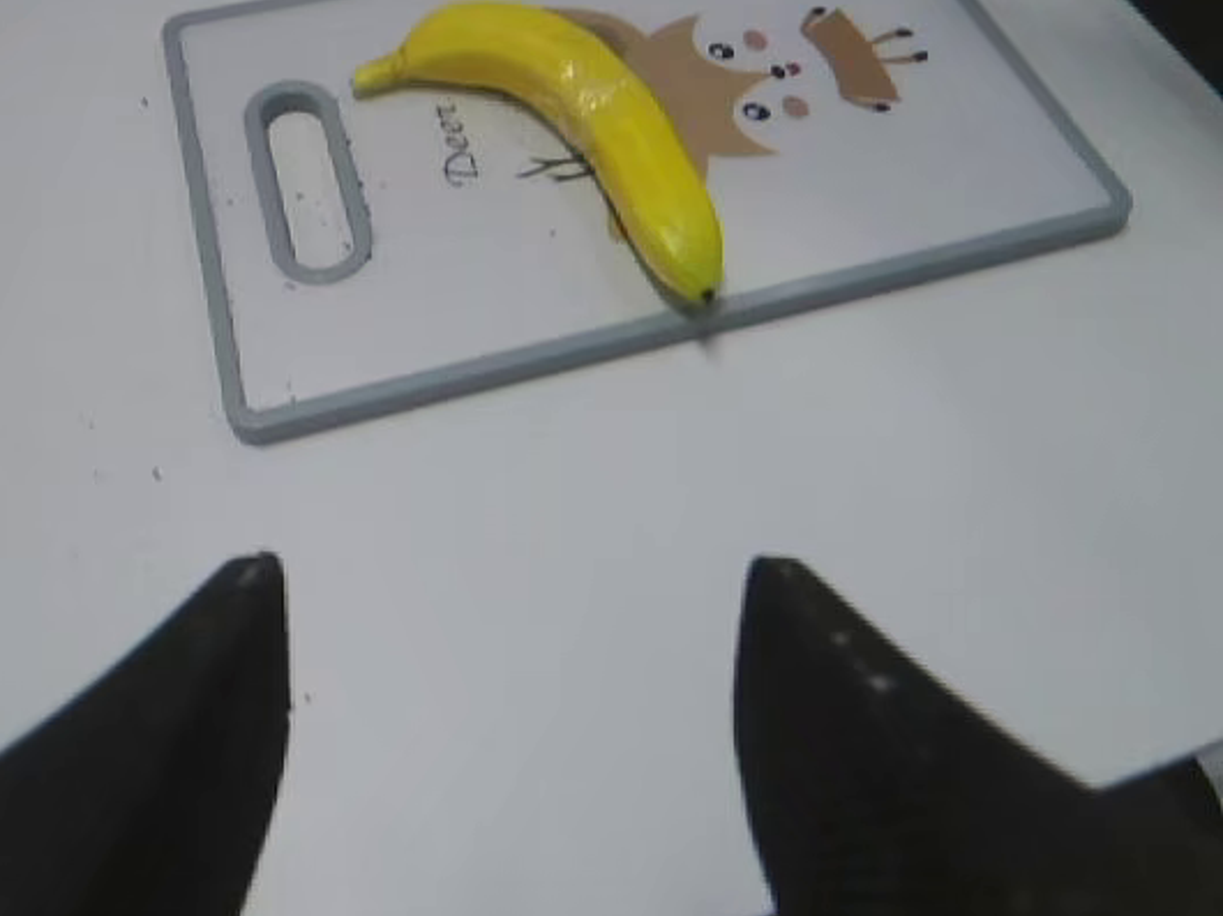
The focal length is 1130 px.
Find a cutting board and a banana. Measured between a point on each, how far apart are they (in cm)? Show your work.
Cutting board: pixel (409, 248), depth ~ 44.1 cm
Banana: pixel (522, 51), depth ~ 46.1 cm
Offset across the image ~ 9.2 cm
Depth offset = 46.1 - 44.1 = 2.0 cm
Distance = sqrt(offset across the image**2 + depth offset**2) = sqrt(9.2**2 + 2.0**2) = 9.4 cm
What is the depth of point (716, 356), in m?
0.420
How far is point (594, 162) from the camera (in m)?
0.448
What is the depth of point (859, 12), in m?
0.515
